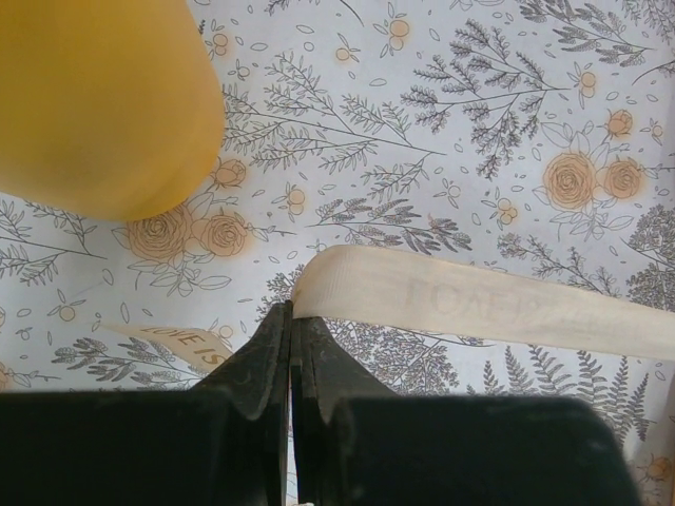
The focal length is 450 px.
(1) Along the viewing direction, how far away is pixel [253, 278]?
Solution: 28.7 centimeters
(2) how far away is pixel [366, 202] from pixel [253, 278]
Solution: 8.8 centimeters
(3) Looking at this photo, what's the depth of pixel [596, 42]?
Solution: 32.8 centimeters
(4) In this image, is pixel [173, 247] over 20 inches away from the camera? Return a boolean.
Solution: false
